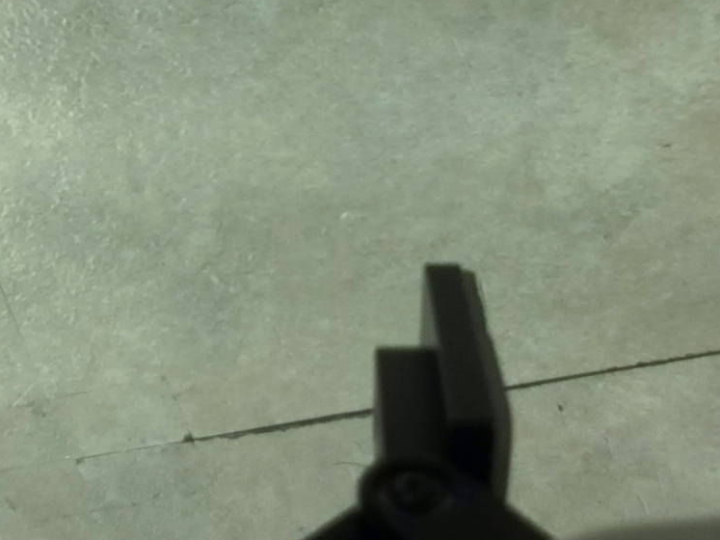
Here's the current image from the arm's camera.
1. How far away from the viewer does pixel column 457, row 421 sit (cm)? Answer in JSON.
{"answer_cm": 11.2}
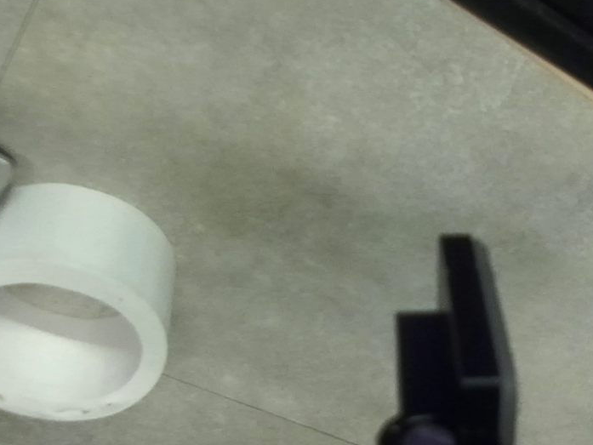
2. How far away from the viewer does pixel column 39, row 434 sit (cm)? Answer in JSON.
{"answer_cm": 34.8}
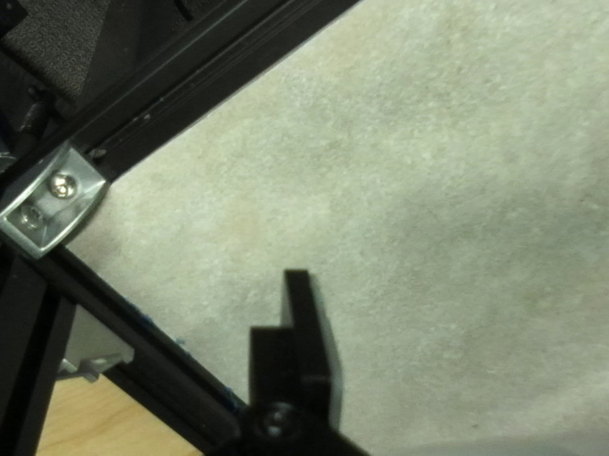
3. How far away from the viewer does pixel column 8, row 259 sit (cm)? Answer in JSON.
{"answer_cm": 20.9}
